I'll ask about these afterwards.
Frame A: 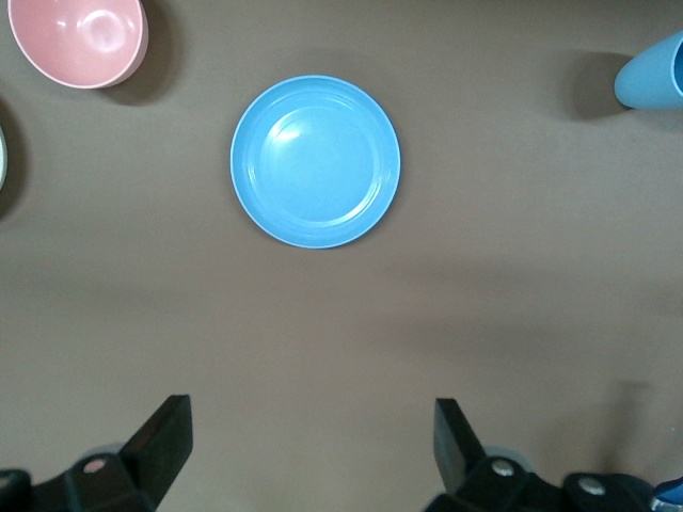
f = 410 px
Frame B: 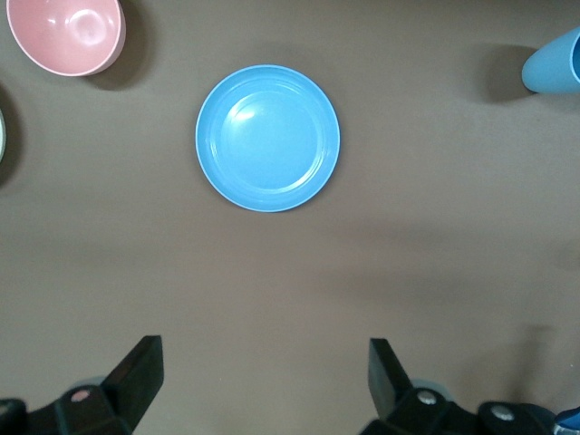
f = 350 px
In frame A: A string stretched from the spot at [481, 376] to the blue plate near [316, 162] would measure 36.0 cm.
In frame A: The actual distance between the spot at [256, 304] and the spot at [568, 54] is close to 48.5 cm.
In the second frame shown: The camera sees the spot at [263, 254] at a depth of 53.9 cm.
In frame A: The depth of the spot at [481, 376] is 56.2 cm.
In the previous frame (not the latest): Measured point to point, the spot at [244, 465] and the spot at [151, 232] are 35.5 cm apart.
